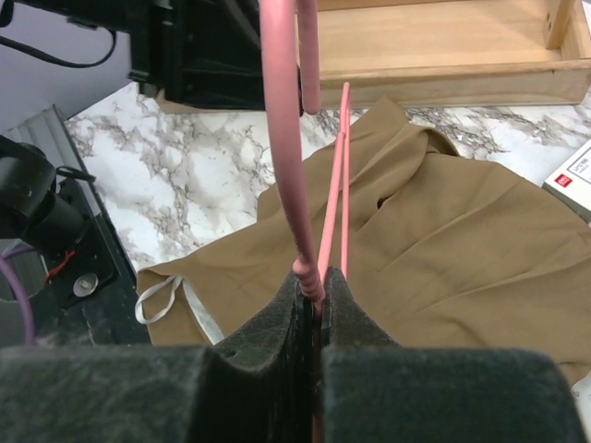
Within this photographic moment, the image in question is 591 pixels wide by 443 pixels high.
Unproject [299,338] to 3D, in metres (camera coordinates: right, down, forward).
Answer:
(0.001, 0.024, 0.082)

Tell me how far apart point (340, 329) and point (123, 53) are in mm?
753

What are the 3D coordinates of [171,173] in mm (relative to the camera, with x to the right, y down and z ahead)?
(-165, -65, 555)

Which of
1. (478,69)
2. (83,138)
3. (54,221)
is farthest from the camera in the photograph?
(83,138)

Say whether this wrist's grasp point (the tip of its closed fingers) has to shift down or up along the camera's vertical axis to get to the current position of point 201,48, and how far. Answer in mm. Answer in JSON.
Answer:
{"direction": "up", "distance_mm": 119}

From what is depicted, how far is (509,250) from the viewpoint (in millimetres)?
328

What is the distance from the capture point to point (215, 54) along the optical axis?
0.784 feet

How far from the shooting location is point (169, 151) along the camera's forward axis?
578 millimetres

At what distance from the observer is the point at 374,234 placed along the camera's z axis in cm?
36.2

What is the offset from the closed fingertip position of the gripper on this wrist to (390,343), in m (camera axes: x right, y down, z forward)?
(0.009, 0.004, -0.073)

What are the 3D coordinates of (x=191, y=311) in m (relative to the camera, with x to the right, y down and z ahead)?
(-0.094, 0.083, 0.377)

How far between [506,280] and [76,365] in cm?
33.6

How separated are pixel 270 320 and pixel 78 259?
486 millimetres

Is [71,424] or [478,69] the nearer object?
[71,424]

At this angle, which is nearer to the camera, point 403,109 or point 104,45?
point 403,109

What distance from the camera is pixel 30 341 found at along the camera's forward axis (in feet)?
1.535

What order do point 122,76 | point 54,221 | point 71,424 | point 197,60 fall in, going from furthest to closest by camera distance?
point 122,76, point 54,221, point 197,60, point 71,424

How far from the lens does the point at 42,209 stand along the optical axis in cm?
46.2

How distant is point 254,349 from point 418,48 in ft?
1.896

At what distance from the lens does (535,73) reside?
0.423 m

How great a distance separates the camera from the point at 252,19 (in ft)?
0.816

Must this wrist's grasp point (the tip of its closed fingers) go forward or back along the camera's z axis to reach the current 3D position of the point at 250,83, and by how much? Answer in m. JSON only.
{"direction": "forward", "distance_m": 0.107}

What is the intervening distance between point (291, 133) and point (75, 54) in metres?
0.732

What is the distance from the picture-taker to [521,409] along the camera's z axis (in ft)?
0.094

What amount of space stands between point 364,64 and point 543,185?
1.003 ft

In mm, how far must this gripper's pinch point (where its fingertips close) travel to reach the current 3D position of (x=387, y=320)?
198

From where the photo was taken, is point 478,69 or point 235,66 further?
point 478,69
